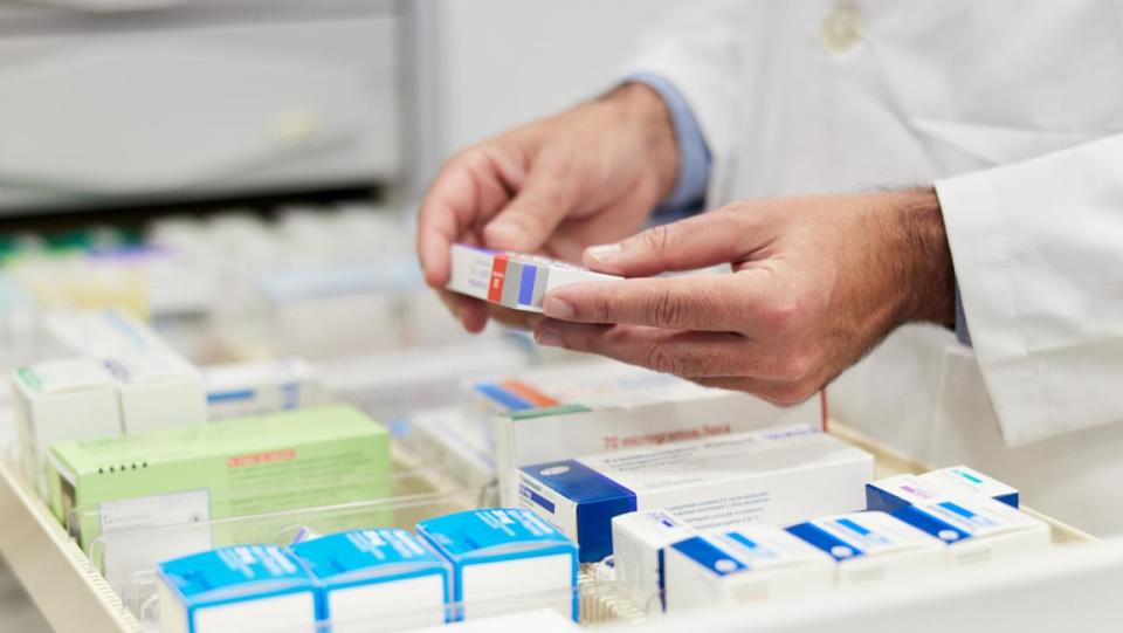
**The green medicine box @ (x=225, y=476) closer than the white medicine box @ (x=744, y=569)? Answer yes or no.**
No.

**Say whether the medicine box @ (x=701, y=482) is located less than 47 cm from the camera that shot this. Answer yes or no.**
No.

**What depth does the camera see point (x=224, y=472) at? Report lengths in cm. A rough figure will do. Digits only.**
79

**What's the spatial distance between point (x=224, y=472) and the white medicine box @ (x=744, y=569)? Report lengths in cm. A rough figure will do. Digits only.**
23

